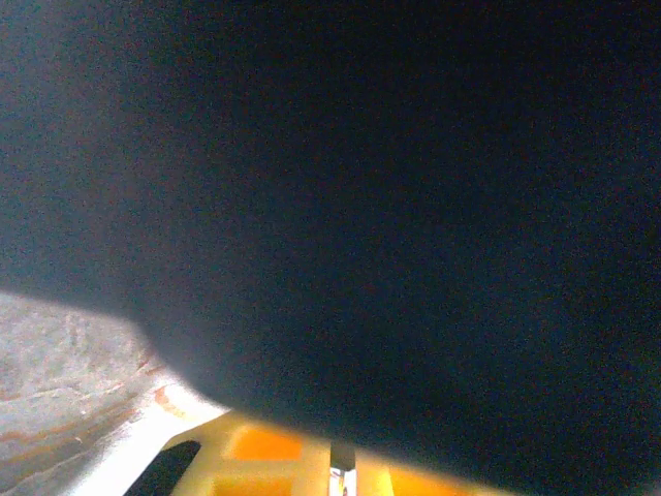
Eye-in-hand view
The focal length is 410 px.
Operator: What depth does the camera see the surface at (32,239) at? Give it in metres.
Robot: 0.066 metres
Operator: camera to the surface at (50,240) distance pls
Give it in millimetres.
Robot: 69 millimetres
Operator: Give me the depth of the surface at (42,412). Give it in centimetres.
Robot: 7.0 centimetres
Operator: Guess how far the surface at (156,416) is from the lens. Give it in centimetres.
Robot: 9.6 centimetres
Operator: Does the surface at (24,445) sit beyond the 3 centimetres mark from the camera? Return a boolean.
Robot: True
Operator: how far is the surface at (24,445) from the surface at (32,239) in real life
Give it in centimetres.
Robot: 3.5 centimetres
